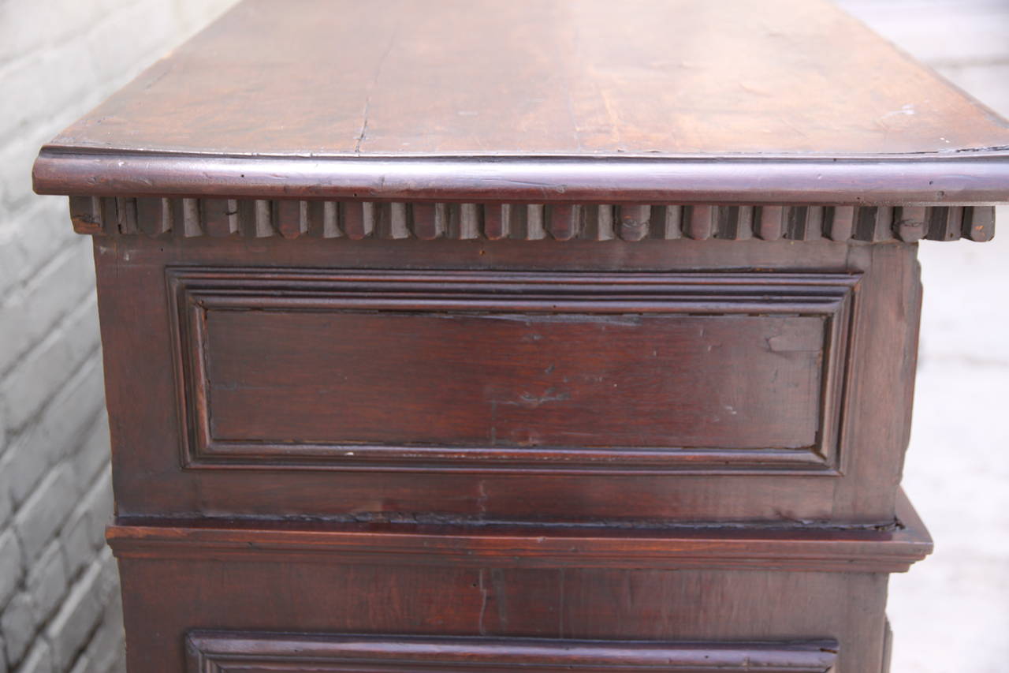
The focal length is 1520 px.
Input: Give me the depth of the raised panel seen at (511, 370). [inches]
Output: Approximately 37.3 inches.
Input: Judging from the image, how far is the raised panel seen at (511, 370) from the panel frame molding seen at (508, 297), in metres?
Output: Somewhere around 0.048 metres.
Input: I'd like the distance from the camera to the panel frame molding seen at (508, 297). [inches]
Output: The camera is 36.7 inches from the panel frame molding seen at (508, 297).
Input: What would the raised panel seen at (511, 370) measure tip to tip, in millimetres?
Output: It's 415 millimetres long.
